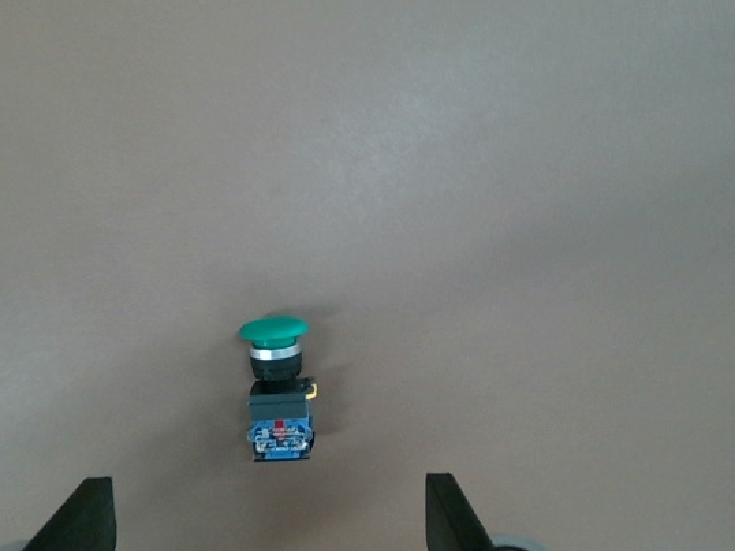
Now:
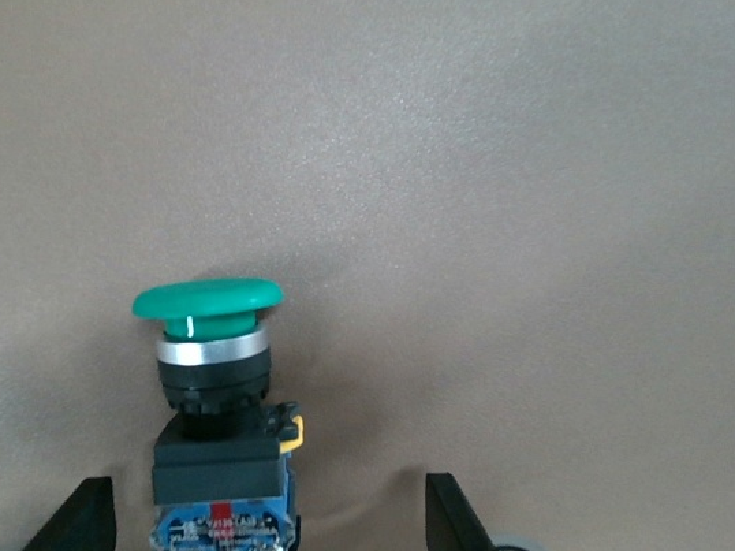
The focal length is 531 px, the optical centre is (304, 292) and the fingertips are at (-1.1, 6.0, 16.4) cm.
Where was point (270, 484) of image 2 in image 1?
[301, 412]
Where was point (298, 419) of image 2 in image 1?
[314, 384]
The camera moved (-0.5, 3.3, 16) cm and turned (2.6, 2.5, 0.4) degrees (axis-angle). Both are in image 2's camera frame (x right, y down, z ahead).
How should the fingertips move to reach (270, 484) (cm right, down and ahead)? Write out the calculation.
Same point in image 1: (301, 412)
Lens distortion: small
Corrected for the turn = (301, 412) rotated by (-2.6, -2.5, -0.4) degrees = (279, 438)
Disparity in y = 438 − 484 = -46 px
Pixels from centre = 438 − 292 = 146 px
Depth = (focal length × move down − pixels from centre × move ahead) ÷ disparity = (531 × 3.3 − 146 × 16) ÷ (-46) = (1752.3 − 2336) ÷ (-46) = -583.7 ÷ (-46) = 12.7 cm
Right of the camera = (x − centre x) × depth ÷ focal length = (270 − 304) × 12.7 ÷ 531 = -0.8 cm
Down from the camera = (y − centre y) × depth ÷ focal length = (484 − 292) × 12.7 ÷ 531 = 4.6 cm
From the fingertips = (right, down, depth) − fingertips = (-0.8, 4.6, 12.7) − (-1.1, 6.0, 16.4) = (0.3, -1.4, -3.7) cm
Between the fingers? maybe
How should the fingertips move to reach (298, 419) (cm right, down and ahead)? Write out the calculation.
Same point in image 1: (314, 384)
Lens distortion: small, but the shift is too small to rely on once the turn is undone
Depth by eye ≈ 15.0 cm
Right of the camera = (x − centre x) × depth ÷ focal length = (298 − 304) × 15.0 ÷ 531 = -0.2 cm
Down from the camera = (y − centre y) × depth ÷ focal length = (419 − 292) × 15.0 ÷ 531 = 3.6 cm
From the fingertips = (right, down, depth) − fingertips = (-0.2, 3.6, 15.0) − (-1.1, 6.0, 16.4) = (0.9, -2.4, -1.4) cm
Between the fingers? no
